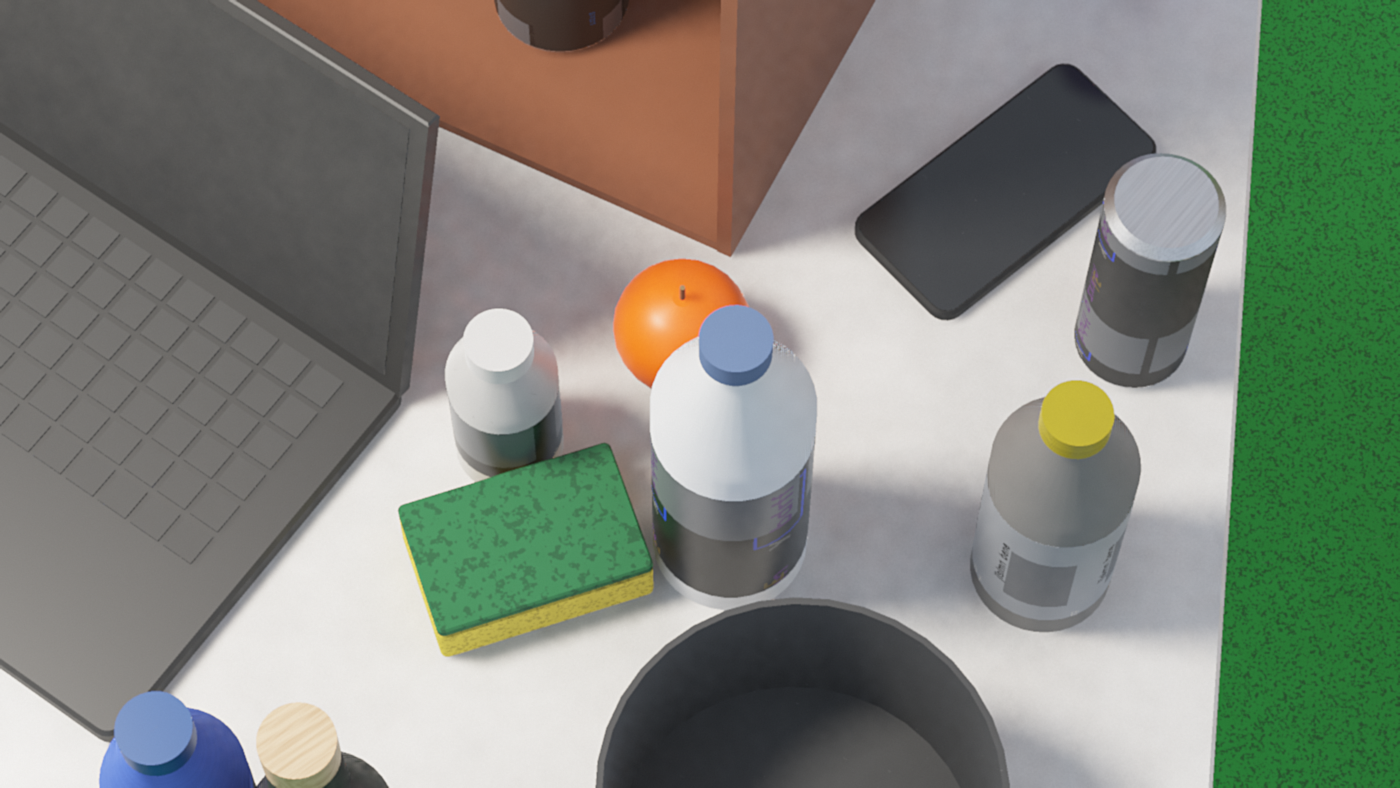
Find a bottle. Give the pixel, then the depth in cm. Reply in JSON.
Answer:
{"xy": [732, 462], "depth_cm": 138.9}

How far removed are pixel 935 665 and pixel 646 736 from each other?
134mm

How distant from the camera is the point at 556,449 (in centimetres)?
153.6

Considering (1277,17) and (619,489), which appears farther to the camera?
(1277,17)

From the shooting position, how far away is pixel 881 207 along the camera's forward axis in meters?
1.602

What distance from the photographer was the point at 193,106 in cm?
149.7

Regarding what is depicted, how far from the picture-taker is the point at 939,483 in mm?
1549

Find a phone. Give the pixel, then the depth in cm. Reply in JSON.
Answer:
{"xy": [1002, 191], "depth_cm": 160.6}

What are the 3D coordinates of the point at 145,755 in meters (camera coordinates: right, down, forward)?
(-0.212, 0.138, 1.296)

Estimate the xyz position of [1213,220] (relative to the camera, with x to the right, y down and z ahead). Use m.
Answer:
(0.221, -0.075, 1.456)

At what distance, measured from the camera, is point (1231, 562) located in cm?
236.4

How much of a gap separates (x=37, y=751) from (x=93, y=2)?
0.331 m

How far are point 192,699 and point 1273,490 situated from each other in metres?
1.089

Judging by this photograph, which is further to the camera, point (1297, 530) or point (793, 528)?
point (1297, 530)

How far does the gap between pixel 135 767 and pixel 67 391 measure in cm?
29.9

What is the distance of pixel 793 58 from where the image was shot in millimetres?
1543

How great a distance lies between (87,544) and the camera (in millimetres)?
1521

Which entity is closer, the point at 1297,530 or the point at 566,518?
the point at 566,518

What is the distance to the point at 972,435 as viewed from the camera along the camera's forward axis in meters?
1.559
